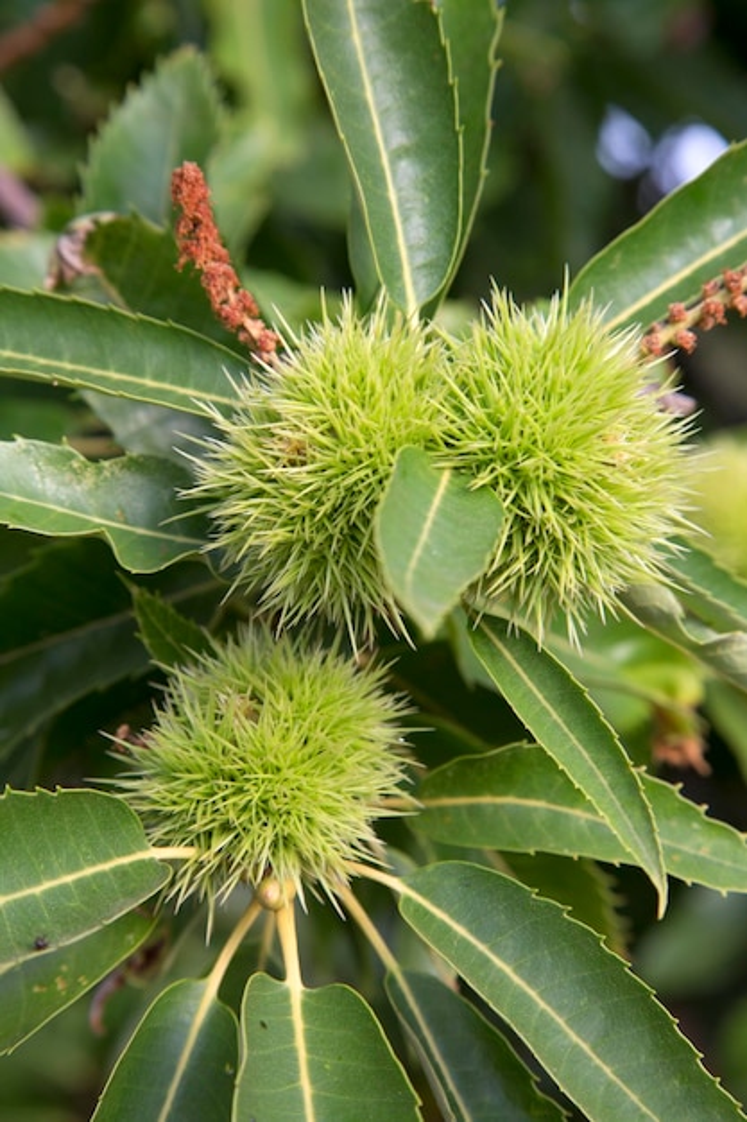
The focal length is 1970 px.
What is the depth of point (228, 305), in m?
0.407
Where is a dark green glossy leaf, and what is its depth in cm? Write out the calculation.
Pixel: (572, 737)
Endpoints: (486, 619), (665, 902)
Size in pixels = √((665 - 486)² + (902 - 619)²) = 335 px
Real size ≈ 6.4 cm
Distance = focal length · real size / size in pixels = 1970 · 6.4 / 335 = 37.6 cm
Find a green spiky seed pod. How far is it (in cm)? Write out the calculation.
Pixel: (566, 457)
Endpoints: (531, 310), (602, 615)
Size in pixels = √((602 - 531)² + (615 - 310)²) = 313 px
Real size ≈ 6.1 cm
Distance = focal length · real size / size in pixels = 1970 · 6.1 / 313 = 38.4 cm
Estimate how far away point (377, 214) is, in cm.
42.4
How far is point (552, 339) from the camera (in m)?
0.392
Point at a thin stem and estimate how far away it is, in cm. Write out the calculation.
Pixel: (231, 947)
Endpoints: (206, 997), (257, 900)
Size in pixels = √((257 - 206)² + (997 - 900)²) = 110 px
Real size ≈ 2.3 cm
Distance = focal length · real size / size in pixels = 1970 · 2.3 / 110 = 41.2 cm
